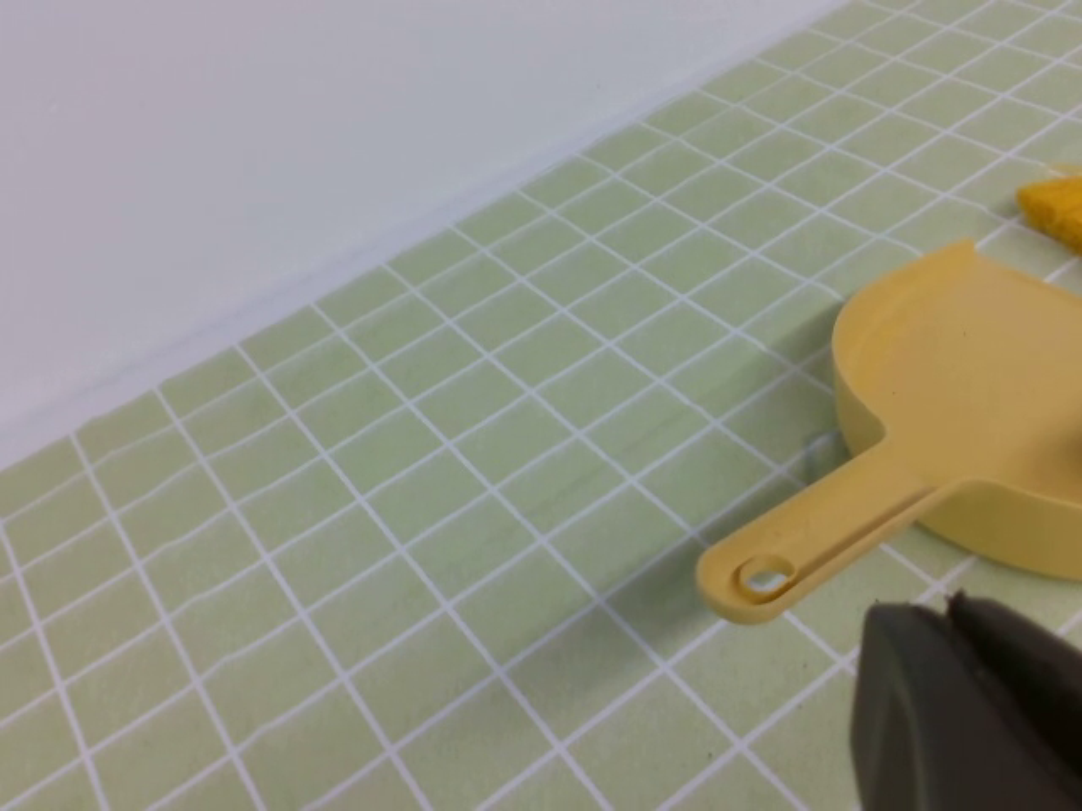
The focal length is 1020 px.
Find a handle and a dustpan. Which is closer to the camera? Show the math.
Handle: pixel (771, 561), depth ≈ 36.4 cm
Dustpan: pixel (956, 350), depth ≈ 48.8 cm
Depths: 36.4 < 48.8
Closer: handle
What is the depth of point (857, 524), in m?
0.37
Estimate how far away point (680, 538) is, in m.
0.48
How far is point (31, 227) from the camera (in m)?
0.61
